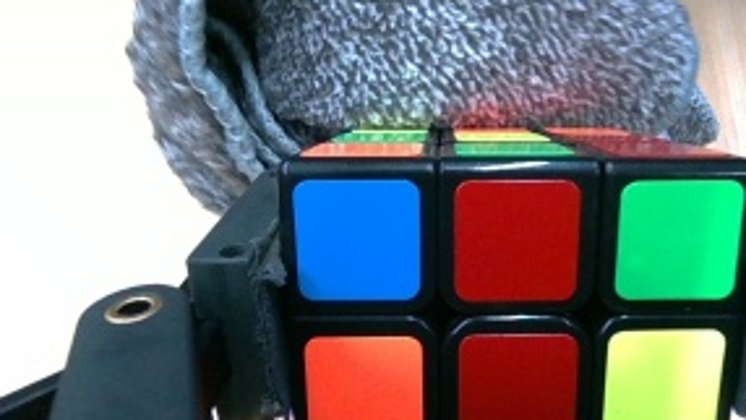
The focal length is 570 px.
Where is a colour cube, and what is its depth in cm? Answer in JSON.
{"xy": [517, 259], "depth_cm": 7.5}
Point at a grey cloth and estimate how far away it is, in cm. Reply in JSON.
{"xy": [340, 14], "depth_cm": 10.9}
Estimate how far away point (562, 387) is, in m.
0.079
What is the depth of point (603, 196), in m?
0.073
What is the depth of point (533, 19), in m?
0.107
